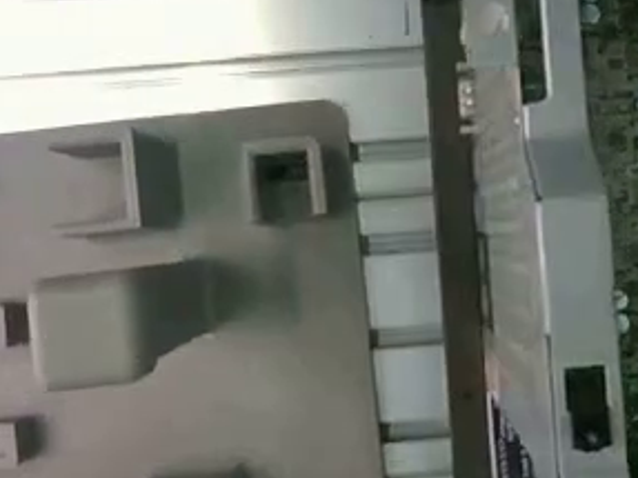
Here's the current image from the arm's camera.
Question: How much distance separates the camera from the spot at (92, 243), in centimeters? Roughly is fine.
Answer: 37 centimeters

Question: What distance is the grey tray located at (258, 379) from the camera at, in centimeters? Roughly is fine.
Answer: 37 centimeters

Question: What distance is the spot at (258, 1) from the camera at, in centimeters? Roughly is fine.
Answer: 38 centimeters

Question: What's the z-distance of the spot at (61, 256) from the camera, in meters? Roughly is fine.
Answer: 0.38 meters

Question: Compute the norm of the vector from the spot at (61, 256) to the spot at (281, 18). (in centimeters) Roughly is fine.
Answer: 13 centimeters

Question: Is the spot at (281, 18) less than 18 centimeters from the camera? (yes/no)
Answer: No

